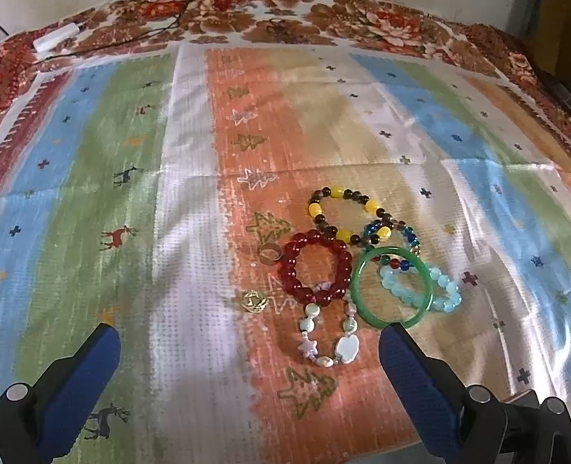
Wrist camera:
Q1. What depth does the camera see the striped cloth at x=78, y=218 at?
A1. 268 mm

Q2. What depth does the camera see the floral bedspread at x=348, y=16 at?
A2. 760 mm

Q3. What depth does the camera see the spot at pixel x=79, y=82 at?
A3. 470 mm

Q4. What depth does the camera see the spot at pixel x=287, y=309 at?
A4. 242 mm

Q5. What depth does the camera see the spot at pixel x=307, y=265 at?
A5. 272 mm

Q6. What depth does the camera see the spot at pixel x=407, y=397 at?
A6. 86 mm

